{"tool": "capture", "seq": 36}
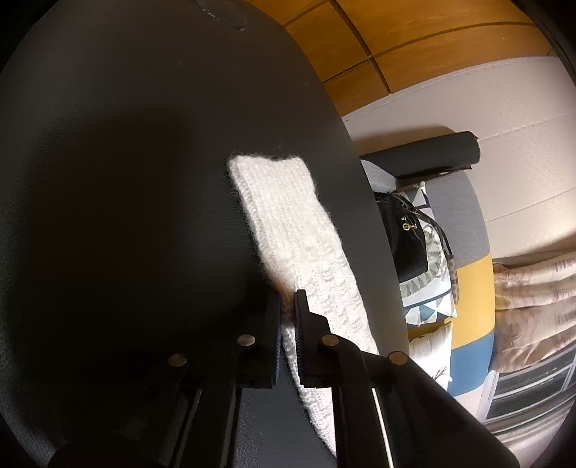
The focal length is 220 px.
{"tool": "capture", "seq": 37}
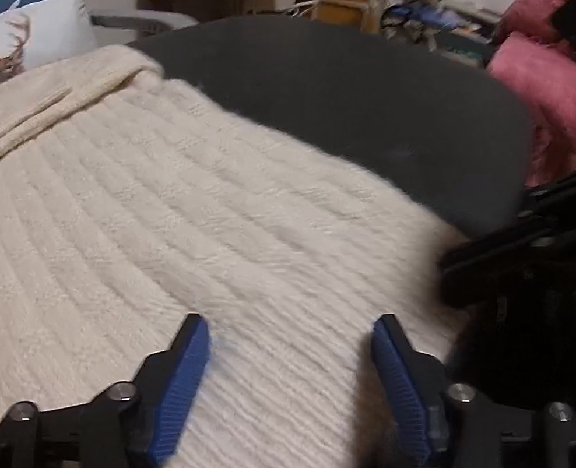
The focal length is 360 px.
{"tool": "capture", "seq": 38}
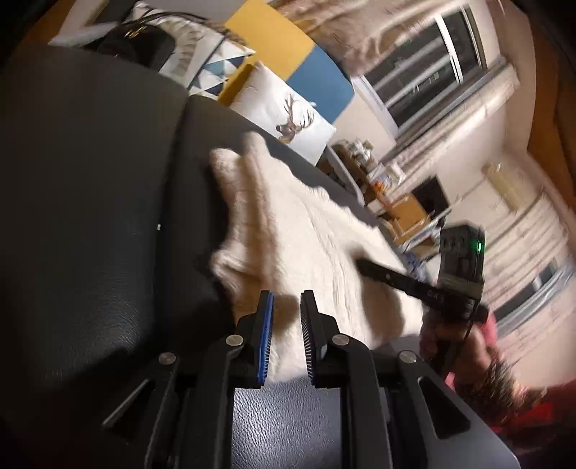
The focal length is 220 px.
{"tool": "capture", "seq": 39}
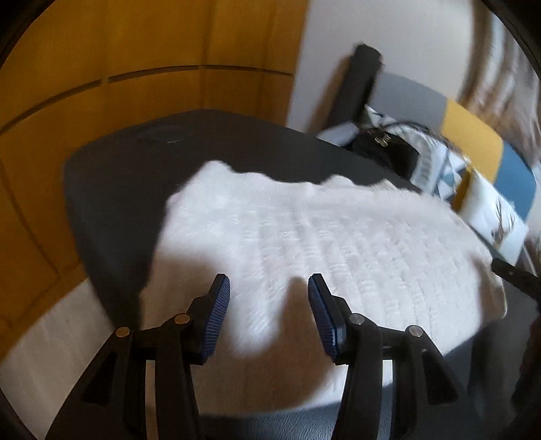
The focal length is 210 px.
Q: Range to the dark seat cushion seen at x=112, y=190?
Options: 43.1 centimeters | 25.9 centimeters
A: 25.9 centimeters
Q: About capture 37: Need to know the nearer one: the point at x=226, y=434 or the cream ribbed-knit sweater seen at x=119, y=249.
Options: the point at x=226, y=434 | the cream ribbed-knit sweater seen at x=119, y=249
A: the point at x=226, y=434
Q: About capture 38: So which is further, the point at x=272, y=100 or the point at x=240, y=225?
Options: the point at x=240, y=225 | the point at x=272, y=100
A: the point at x=272, y=100
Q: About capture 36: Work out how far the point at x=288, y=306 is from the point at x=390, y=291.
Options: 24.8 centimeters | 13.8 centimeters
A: 24.8 centimeters
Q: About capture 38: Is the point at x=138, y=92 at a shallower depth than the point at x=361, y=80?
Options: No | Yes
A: Yes
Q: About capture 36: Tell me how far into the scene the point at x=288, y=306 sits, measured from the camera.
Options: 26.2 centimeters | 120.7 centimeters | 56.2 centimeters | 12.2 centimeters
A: 12.2 centimeters
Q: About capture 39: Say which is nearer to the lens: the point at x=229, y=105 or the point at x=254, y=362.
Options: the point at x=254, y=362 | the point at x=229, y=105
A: the point at x=254, y=362
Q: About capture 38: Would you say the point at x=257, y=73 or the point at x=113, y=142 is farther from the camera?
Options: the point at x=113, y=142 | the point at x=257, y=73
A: the point at x=257, y=73
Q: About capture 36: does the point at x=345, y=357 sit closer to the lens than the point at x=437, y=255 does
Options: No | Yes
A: Yes
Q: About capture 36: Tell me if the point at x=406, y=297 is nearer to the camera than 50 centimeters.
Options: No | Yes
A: No
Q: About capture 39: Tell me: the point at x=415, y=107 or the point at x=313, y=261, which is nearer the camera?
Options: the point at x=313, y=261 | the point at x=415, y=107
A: the point at x=313, y=261
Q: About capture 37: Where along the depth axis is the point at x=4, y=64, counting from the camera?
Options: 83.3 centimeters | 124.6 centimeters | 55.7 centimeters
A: 55.7 centimeters
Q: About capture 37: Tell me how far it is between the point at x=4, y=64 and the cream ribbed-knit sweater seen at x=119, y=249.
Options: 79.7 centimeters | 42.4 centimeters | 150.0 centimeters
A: 79.7 centimeters
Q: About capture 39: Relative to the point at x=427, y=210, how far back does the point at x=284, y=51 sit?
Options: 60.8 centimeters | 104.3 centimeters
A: 60.8 centimeters
